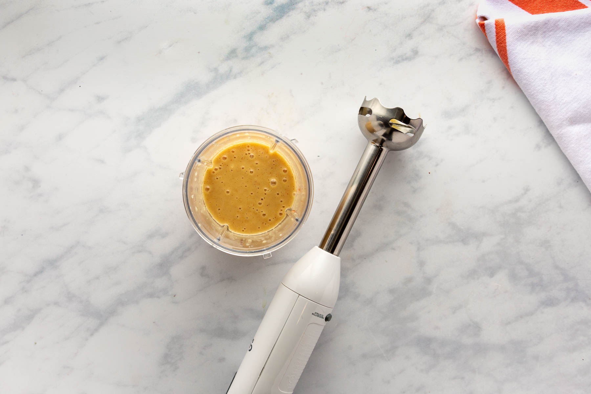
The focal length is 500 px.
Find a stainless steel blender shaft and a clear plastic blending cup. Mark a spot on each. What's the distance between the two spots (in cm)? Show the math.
Stainless steel blender shaft: pixel (370, 164), depth ≈ 46.6 cm
Clear plastic blending cup: pixel (222, 229), depth ≈ 47.9 cm
Difference across the image ≈ 15.2 cm
Depth difference = 47.9 − 46.6 = 1.3 cm
Straight-line distance = √(difference across the image² + depth difference²) = √(15.2² + 1.3²) = 15.3 cm
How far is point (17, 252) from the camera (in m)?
0.504
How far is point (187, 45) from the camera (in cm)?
50.1
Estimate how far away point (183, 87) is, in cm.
50.2
